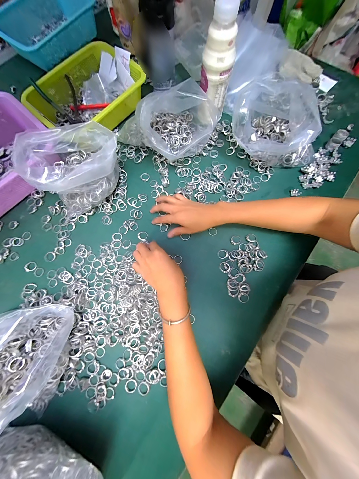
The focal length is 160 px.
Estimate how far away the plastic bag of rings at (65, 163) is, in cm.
32.6
